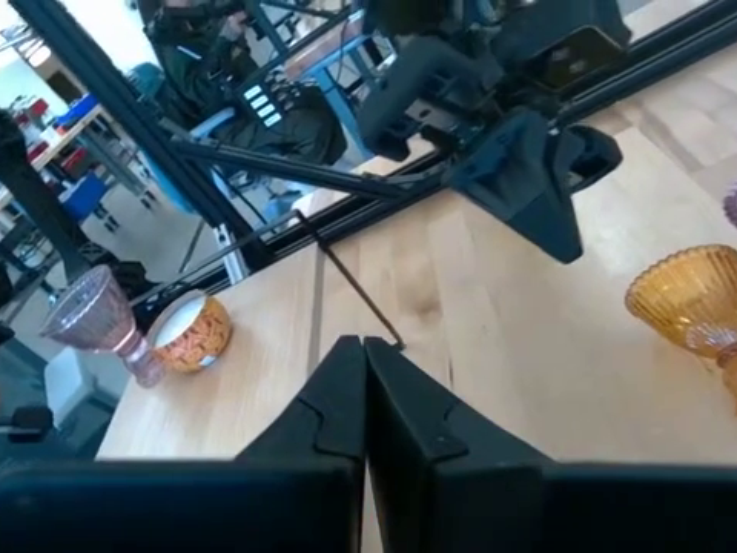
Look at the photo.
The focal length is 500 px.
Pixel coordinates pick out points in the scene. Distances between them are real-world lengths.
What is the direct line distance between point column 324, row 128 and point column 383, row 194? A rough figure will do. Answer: 152 centimetres
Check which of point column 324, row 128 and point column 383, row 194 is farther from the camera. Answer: Point column 324, row 128
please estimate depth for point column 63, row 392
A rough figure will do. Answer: 93 centimetres
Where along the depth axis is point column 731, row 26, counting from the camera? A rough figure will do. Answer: 54 centimetres
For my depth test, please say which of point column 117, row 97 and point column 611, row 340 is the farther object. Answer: Point column 117, row 97
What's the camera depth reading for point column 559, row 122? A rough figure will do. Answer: 60 centimetres
